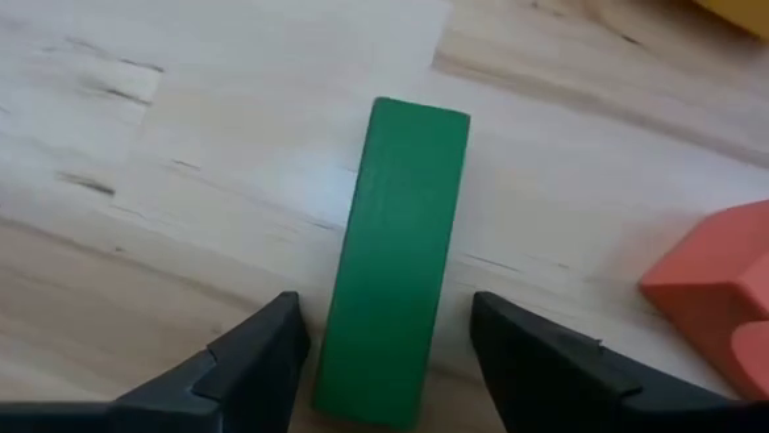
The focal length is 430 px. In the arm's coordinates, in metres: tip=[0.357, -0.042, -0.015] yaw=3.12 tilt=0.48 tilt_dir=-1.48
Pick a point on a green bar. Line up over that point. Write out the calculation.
Green bar: at (395, 269)
Where the gripper would land: (396, 312)
Offset right in the picture ≈ -0.001 m
Offset up in the picture ≈ 0.010 m
Picture right, in the arm's axes = (cos(yaw), sin(yaw)) = (cos(3.12), sin(3.12)) = (-1.000, 0.022)
Picture up, in the arm's axes = (-sin(yaw), cos(yaw)) = (-0.022, -1.000)
Move = offset right · picture right + offset up · picture up = -0.001 · (-1.000, 0.022) + 0.010 · (-0.022, -1.000) = (0.001, -0.010) m
New position = tip + move = (0.357, -0.042) + (0.001, -0.010) = (0.358, -0.052) m
Distance to move = √(0.001² + (-0.010)²) = 0.010 m
Already lined up (within 0.02 m)? 0.010 < 0.02, so yes
